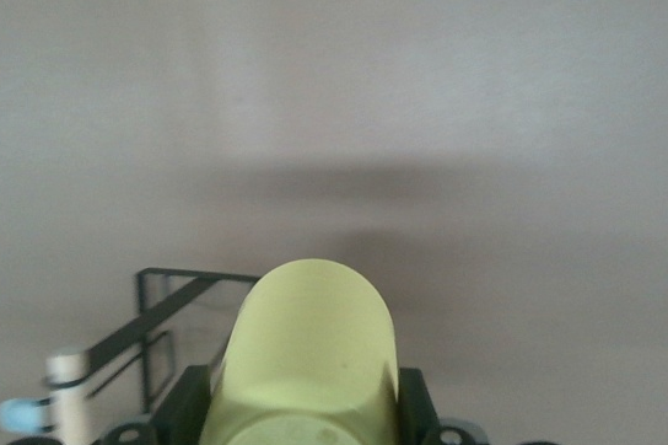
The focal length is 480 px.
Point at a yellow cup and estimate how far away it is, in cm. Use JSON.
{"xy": [301, 430], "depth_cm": 11.6}
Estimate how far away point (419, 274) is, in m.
0.366
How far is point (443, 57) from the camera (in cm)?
33.5
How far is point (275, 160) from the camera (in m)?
0.370
